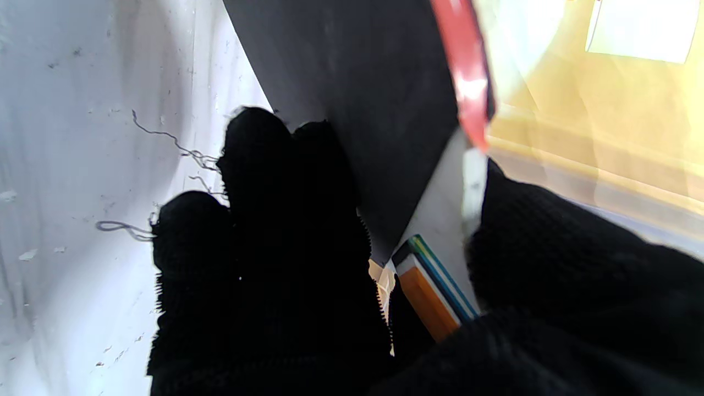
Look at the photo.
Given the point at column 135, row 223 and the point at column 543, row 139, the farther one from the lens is the point at column 543, row 139.
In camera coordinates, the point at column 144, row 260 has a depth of 0.21m.
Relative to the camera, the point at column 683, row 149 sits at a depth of 0.48m.
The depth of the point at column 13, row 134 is 0.11m.
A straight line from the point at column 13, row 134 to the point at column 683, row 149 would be 0.77m long.
